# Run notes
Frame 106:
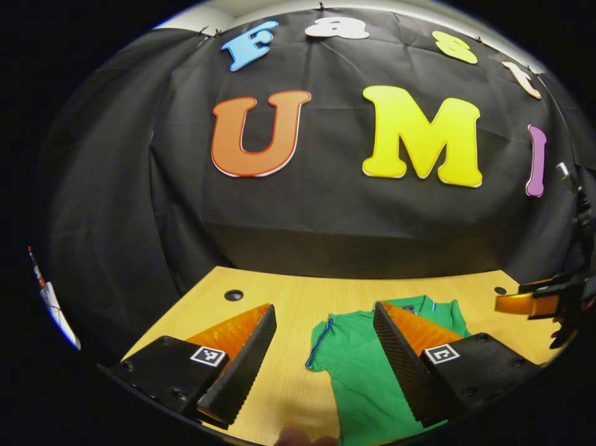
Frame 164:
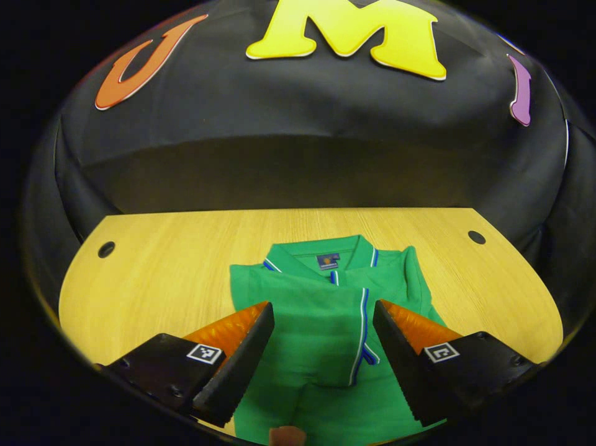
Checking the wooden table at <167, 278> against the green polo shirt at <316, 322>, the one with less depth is the green polo shirt.
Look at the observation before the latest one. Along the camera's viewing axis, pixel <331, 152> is 459 millimetres out.
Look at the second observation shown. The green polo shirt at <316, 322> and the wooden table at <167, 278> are 233 millimetres apart.
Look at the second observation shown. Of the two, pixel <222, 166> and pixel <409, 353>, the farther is pixel <222, 166>.
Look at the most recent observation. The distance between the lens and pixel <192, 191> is 351 millimetres.
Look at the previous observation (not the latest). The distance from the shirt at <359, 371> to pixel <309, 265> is 364 millimetres.
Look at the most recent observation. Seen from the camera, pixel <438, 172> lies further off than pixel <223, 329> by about 226 millimetres.
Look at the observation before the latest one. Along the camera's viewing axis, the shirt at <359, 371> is 232 millimetres out.
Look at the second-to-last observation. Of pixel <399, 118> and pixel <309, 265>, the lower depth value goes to pixel <399, 118>.
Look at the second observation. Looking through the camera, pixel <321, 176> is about 343 millimetres away.
